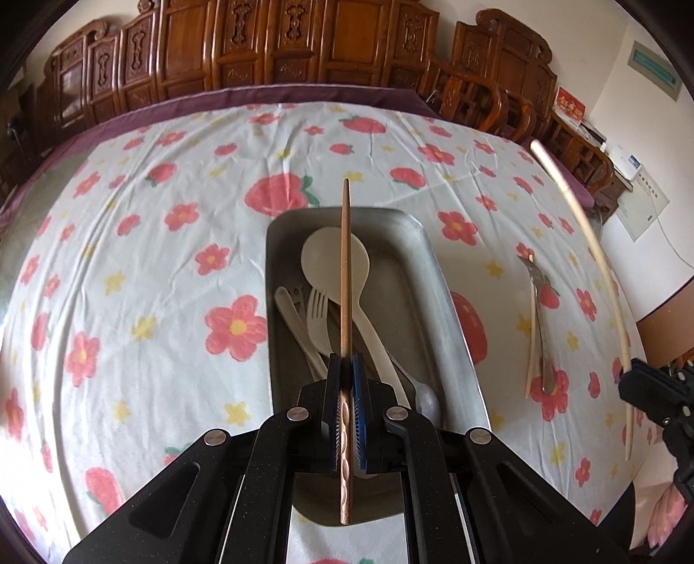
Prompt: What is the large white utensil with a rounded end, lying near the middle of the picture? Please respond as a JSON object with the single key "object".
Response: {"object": "spoon"}

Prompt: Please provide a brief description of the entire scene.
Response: A black gripper holds a slender brown stick above a grey rectangular container with several utensils inside. The container rests on a white cloth printed with flowers and strawberries, and more utensils lie to its right. Carved wooden furniture stands in the background.

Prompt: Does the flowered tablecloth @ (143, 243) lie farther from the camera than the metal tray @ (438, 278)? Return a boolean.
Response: True

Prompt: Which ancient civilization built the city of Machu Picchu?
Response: The Inca civilization

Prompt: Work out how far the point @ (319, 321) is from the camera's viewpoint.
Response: About 19.2 cm

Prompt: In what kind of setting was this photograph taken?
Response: It was taken indoors, in a room with carved wooden furniture.

